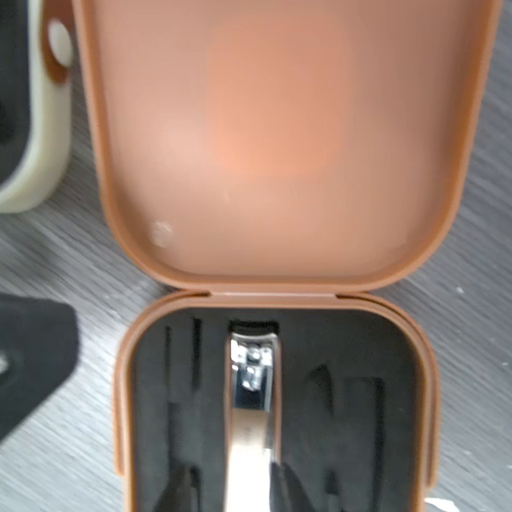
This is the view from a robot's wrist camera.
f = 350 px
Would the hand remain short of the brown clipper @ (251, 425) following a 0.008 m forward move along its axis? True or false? True
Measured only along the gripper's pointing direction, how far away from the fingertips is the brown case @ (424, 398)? 0.021 m
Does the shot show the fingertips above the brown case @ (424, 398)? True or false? False
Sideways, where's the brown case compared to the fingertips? Right by 0.056 m
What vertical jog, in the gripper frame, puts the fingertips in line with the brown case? Up by 0.007 m
